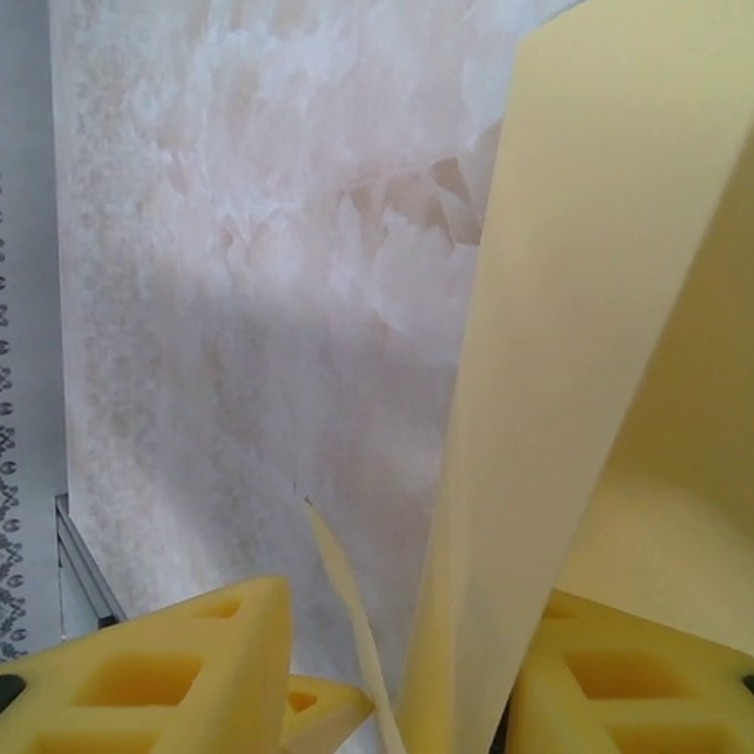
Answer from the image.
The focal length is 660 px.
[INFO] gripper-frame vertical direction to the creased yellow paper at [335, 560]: down
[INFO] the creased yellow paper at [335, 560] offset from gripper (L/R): left 1.5 cm
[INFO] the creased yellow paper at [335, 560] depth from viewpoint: 21.3 cm
